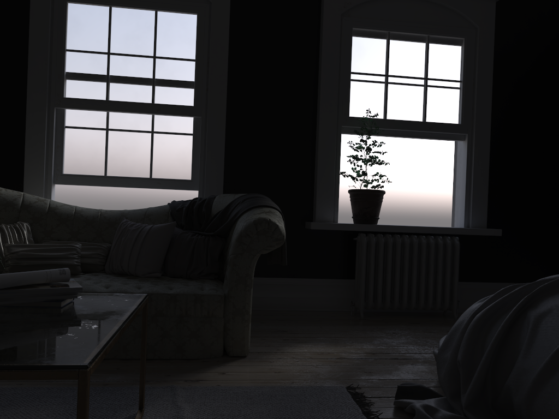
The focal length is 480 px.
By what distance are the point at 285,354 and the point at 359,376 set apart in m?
0.60

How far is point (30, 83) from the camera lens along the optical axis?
14.7 feet

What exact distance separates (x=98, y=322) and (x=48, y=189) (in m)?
3.35

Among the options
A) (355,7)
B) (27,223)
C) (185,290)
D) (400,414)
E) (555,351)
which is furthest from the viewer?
(355,7)

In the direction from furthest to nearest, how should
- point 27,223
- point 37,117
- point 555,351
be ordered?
point 37,117 → point 27,223 → point 555,351

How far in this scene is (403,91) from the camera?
503 cm

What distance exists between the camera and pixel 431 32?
5032 millimetres

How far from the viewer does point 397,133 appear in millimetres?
5049

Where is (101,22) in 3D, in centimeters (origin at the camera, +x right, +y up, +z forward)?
(-170, 188, 463)

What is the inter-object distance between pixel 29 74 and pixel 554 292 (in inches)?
180

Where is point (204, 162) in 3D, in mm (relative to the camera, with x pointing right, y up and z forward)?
(-737, 554, 4755)

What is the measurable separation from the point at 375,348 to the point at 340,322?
881 millimetres

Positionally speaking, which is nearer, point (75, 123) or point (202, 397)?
point (202, 397)

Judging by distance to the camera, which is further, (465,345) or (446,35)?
(446,35)

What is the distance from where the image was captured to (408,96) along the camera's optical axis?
5034 mm

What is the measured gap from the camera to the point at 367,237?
188 inches

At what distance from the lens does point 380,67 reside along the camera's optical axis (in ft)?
16.4

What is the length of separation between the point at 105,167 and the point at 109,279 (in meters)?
1.56

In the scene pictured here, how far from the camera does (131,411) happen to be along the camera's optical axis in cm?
229

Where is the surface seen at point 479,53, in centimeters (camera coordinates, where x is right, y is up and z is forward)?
(209, 173, 507)

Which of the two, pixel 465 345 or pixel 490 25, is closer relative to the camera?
pixel 465 345

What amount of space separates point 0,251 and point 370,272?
3.16 meters

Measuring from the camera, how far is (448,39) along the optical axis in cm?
508
